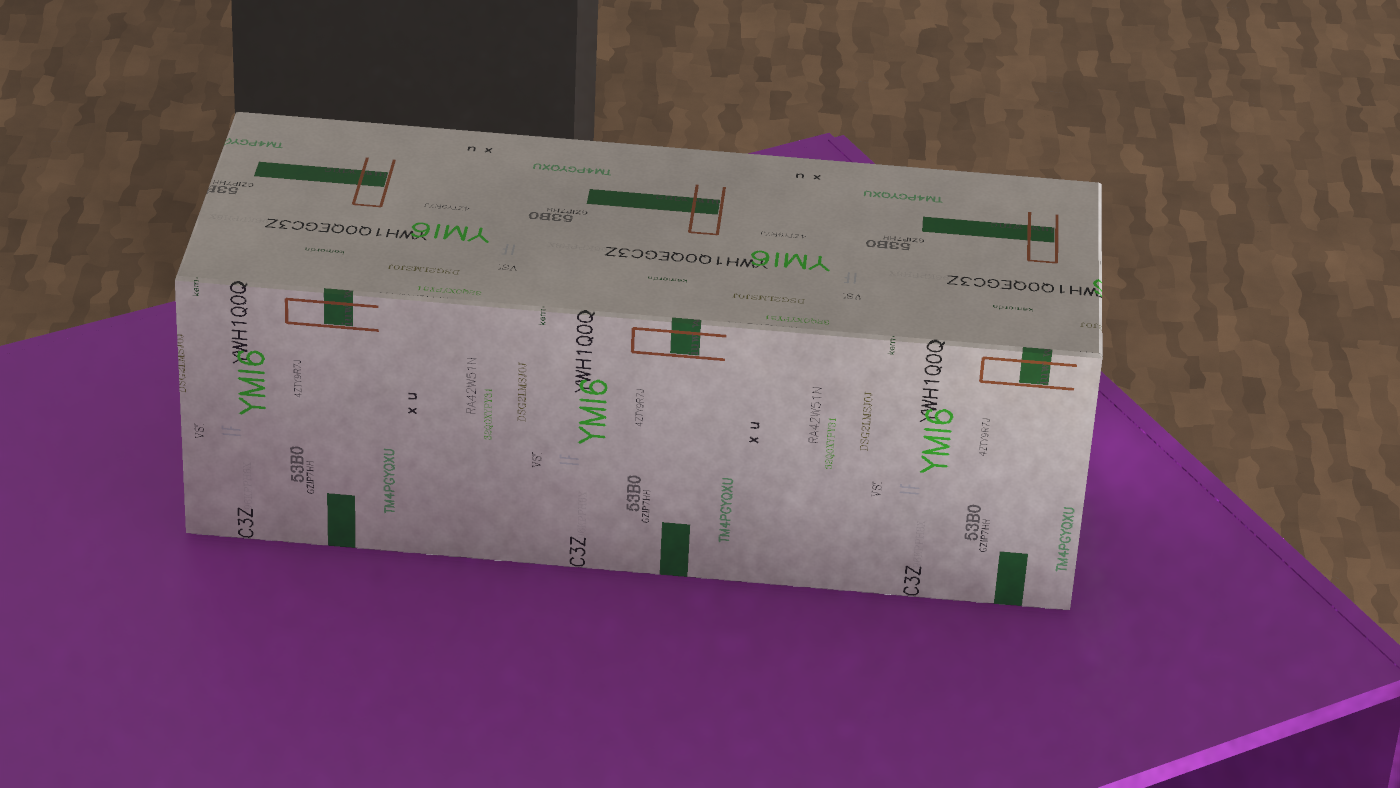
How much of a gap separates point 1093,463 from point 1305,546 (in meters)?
1.739

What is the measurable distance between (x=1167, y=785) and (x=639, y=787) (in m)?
0.203

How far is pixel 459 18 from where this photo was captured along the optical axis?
2519 mm

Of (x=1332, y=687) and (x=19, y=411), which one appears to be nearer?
(x=1332, y=687)

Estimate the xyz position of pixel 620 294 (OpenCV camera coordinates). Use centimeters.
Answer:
(-1.8, -2.2, 84.3)

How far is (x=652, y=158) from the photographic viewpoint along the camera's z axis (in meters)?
0.891

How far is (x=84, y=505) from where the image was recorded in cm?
89.0

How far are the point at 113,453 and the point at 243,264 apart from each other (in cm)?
8.5

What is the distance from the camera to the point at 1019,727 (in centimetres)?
83.9

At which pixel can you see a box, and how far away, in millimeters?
[642,359], 842 millimeters

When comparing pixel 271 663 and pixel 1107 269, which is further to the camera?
pixel 1107 269

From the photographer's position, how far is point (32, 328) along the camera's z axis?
2.778 metres

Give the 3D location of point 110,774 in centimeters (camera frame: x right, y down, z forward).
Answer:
(-12.8, 8.3, 81.2)

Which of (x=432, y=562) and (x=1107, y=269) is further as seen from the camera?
(x=1107, y=269)

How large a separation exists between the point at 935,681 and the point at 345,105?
5.762 feet

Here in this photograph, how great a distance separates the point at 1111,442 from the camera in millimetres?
930

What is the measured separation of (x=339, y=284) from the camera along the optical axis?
84.1 centimetres

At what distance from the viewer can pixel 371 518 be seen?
87.5 cm
